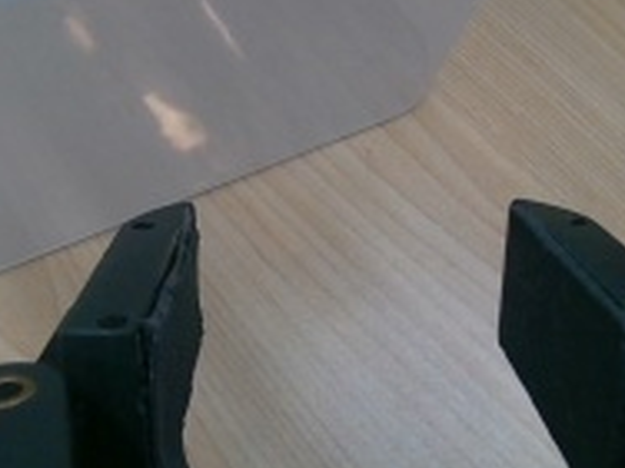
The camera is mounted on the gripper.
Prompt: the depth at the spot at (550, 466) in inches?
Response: 7 in

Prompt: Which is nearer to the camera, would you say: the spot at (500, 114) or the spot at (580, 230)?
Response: the spot at (580, 230)

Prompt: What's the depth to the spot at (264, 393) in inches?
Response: 7 in

